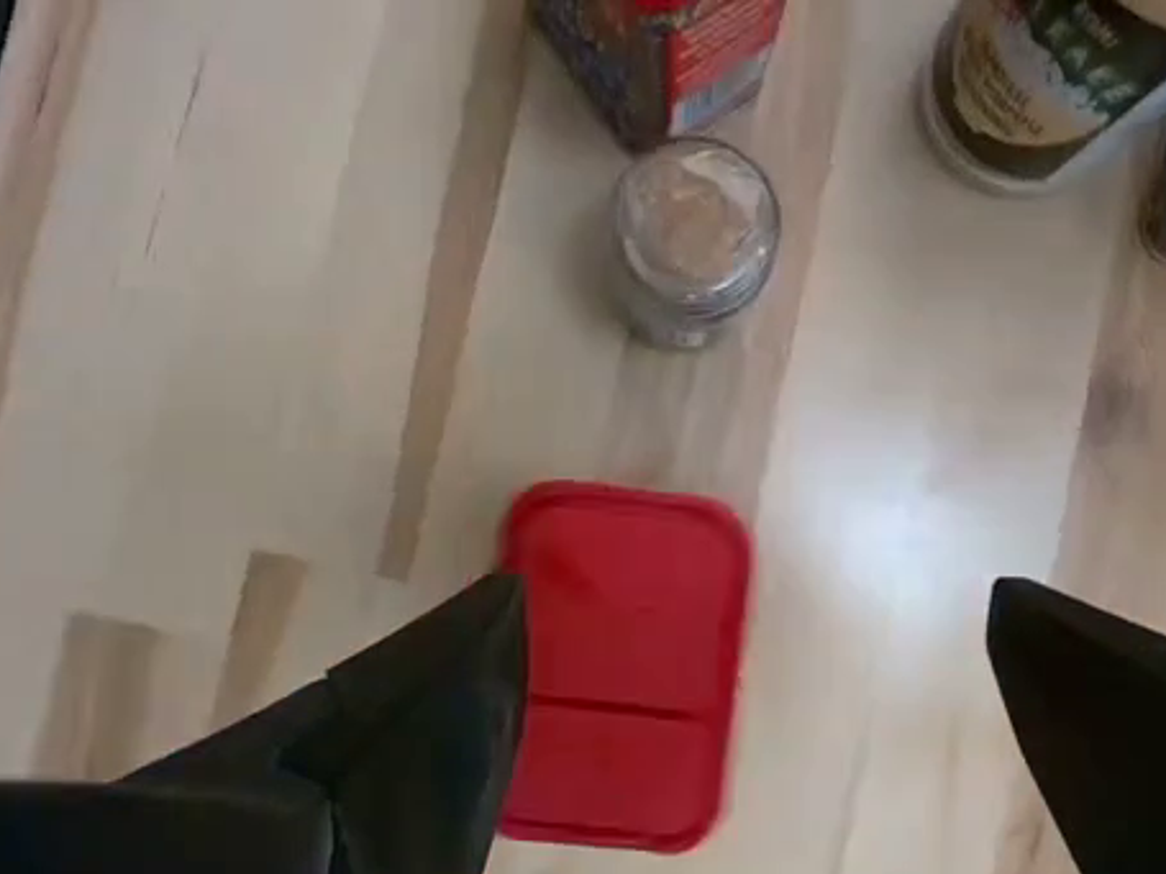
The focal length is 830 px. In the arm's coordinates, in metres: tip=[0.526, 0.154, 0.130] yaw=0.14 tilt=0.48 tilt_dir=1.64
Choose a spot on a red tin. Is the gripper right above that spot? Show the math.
Red tin: pixel (621, 659)
Spot straight below the gripper: (733, 593)
Offset right in the picture ≈ -0.020 m
Offset up in the picture ≈ -0.012 m
Picture right, in the arm's axes = (cos(yaw), sin(yaw)) = (cos(0.14), sin(0.14)) = (0.990, 0.140)
Picture up, in the arm's axes = (-sin(yaw), cos(yaw)) = (-0.140, 0.990)
Move = offset right × picture right + offset up × picture up = -0.020 × (0.990, 0.140) + (-0.012) × (-0.140, 0.990) = (-0.018, -0.015) m
New position = tip + move = (0.526, 0.154) + (-0.018, -0.015) = (0.508, 0.139) m
Length of the move = √((-0.018)² + (-0.015)²) = 0.023 m
Lined up (within 0.02 m)? 0.023 ≥ 0.02, so no
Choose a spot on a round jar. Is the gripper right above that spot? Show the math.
Round jar: pixel (1062, 75)
Spot straight below the gripper: (733, 593)
Offset right in the picture ≈ 0.077 m
Offset up in the picture ≈ 0.115 m
Picture right, in the arm's axes = (cos(yaw), sin(yaw)) = (cos(0.14), sin(0.14)) = (0.990, 0.140)
Picture up, in the arm's axes = (-sin(yaw), cos(yaw)) = (-0.140, 0.990)
Move = offset right × picture right + offset up × picture up = 0.077 × (0.990, 0.140) + 0.115 × (-0.140, 0.990) = (0.060, 0.125) m
New position = tip + move = (0.526, 0.154) + (0.060, 0.125) = (0.586, 0.279) m
Length of the move = √(0.060² + 0.125²) = 0.139 m
Lined up (within 0.02 m)? 0.139 ≥ 0.02, so no
